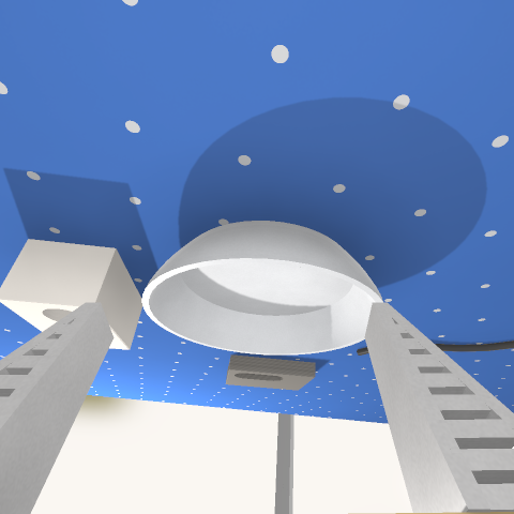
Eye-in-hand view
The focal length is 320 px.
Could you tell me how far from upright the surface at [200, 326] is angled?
22°
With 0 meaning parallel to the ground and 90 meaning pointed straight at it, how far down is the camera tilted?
33°
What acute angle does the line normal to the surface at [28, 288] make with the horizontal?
0°
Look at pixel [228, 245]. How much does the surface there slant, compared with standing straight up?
21°
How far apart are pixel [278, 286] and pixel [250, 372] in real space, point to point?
178mm
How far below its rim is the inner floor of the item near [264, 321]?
24mm
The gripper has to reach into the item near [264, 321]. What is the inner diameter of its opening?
119mm
